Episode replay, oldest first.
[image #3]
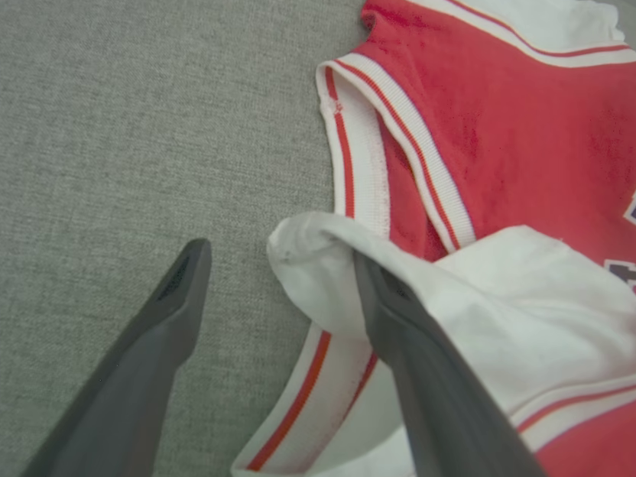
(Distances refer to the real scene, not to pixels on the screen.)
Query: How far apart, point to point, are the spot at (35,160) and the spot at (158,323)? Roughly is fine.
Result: 87 millimetres
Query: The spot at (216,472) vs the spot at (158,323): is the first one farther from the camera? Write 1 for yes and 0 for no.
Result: 1
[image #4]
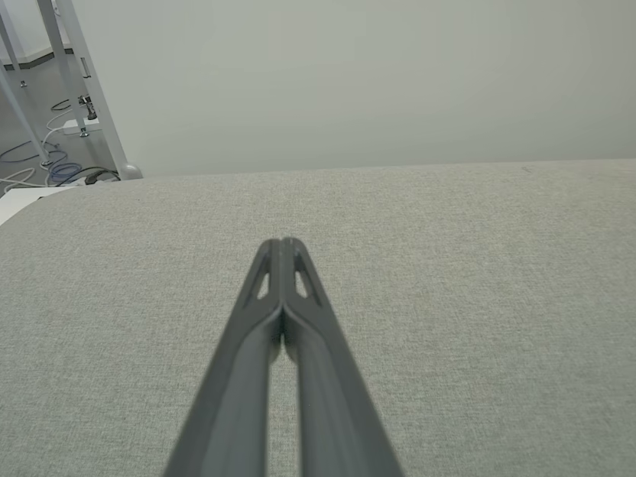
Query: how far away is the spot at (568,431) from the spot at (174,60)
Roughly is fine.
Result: 669 millimetres
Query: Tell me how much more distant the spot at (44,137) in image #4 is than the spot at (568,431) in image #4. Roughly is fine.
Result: 1280 millimetres
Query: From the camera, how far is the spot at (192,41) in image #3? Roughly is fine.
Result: 145 millimetres
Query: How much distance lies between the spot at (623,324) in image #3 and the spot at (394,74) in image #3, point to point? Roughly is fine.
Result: 128 millimetres
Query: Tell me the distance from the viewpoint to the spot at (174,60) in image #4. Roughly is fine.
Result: 591 millimetres
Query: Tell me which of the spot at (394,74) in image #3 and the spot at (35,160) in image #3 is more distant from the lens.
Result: The spot at (394,74) in image #3
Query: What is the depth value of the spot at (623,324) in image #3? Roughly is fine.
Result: 147 millimetres
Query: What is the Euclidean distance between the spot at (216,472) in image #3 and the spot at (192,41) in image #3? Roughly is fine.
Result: 158 millimetres
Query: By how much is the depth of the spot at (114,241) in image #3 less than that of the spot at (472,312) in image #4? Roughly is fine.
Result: 168 millimetres
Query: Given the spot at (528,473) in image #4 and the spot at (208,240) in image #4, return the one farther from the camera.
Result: The spot at (208,240) in image #4
